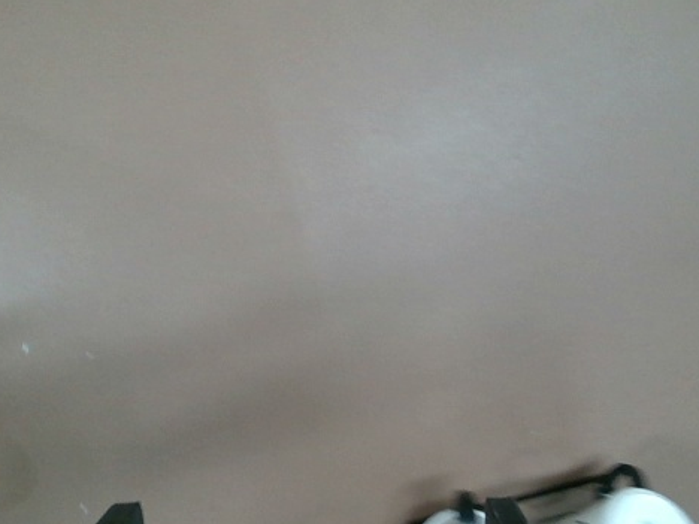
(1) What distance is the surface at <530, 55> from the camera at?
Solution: Roughly 569 mm
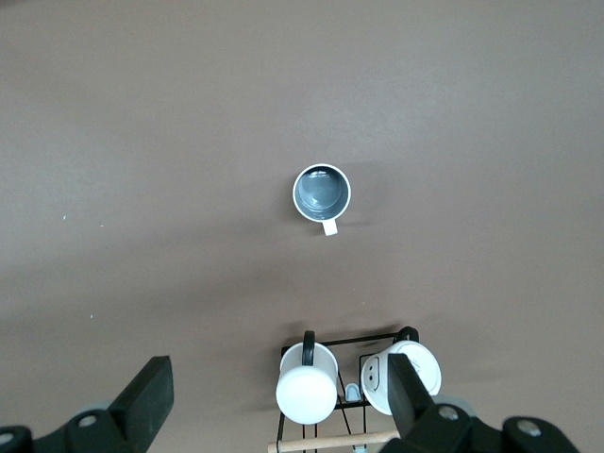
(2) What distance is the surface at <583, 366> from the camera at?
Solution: Roughly 647 mm
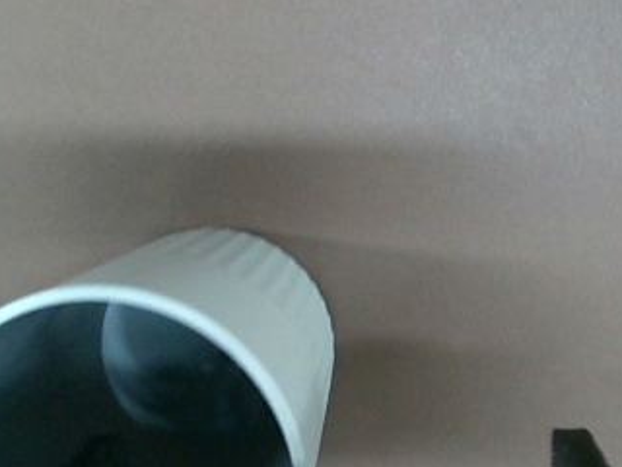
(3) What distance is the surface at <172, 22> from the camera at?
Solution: Roughly 230 mm
